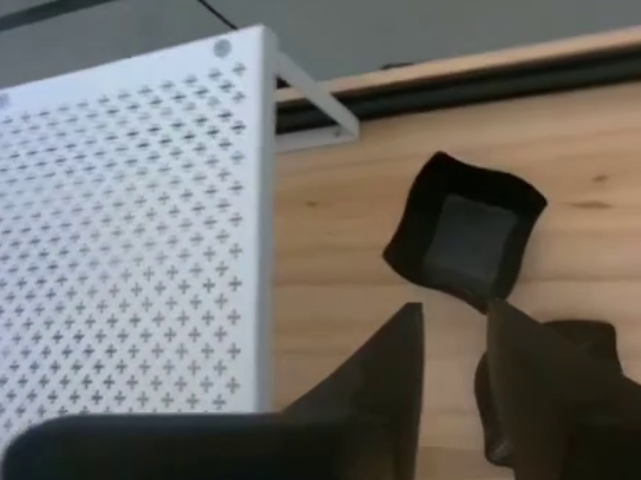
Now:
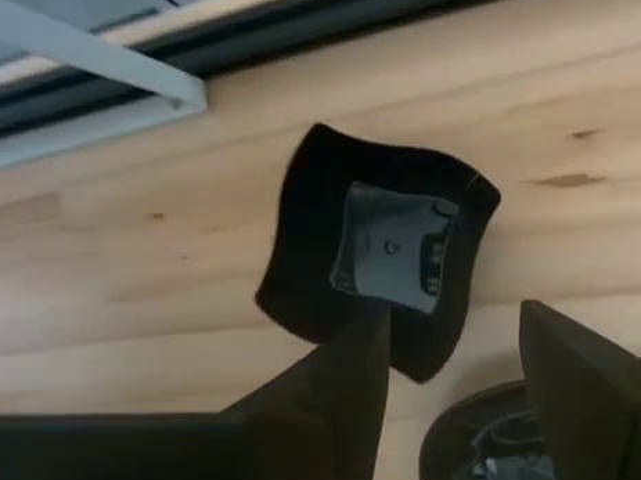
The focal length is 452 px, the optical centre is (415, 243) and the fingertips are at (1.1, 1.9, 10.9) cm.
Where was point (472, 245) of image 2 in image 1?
[523, 240]
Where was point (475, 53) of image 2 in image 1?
[536, 122]
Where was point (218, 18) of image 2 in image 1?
[382, 85]
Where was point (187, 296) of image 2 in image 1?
[325, 259]
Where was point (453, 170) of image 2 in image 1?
[520, 190]
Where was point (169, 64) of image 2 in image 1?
[348, 108]
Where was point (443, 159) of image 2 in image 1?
[517, 182]
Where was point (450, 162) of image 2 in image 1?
[521, 184]
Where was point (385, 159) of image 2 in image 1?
[480, 178]
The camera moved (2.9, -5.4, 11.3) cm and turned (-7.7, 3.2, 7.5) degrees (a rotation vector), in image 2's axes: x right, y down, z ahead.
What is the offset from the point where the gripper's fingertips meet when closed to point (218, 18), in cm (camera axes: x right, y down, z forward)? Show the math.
Match in image 1: (382, 85)
Lens distortion: small
Corrected for the turn = (382, 85) rotated by (7.7, -3.2, -7.5) degrees = (328, 20)
Disparity in x = 328 − 218 = 110 px
Pixels from centre = 328 − 415 = -87 px
Depth = (focal length × move right − pixels from centre × move ahead) / disparity = (452 × 2.9 − (-87) × 11.3) / 110 = (1310.8 − (-983.1)) / 110 = 2293.9 / 110 = 20.9 cm
Right of the camera ≈ -9.2 cm
Down from the camera ≈ -10.6 cm
From the fingertips = (right, down, depth) − fingertips = (-9.2, -10.6, 20.9) − (1.1, 1.9, 10.9) = (-10.3, -12.5, 10.0) cm
Would the fingertips close on that exact spot? no
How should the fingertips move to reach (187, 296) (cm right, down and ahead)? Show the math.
Match in image 1: (325, 259)
Lens distortion: small
Corrected for the turn = (325, 259) rotated by (7.7, -3.2, -7.5) degrees = (297, 212)
Disparity in x = 297 − 187 = 110 px
Pixels from centre = 297 − 415 = -118 px
Depth = (focal length × move right − pixels from centre × move ahead) / disparity = (452 × 2.9 − (-118) × 11.3) / 110 = (1310.8 − (-1333.4)) / 110 = 2644.2 / 110 = 24.0 cm
Right of the camera = (x − centre x) × depth / focal length = (187 − 415) × 24.0 / 452 = -12.1 cm
Down from the camera = (y − centre y) × depth / focal length = (296 − 243) × 24.0 / 452 = 2.8 cm
From the fingertips = (right, down, depth) − fingertips = (-12.1, 2.8, 24.0) − (1.1, 1.9, 10.9) = (-13.2, 0.9, 13.1) cm
Would the fingertips close on that exact spot? no
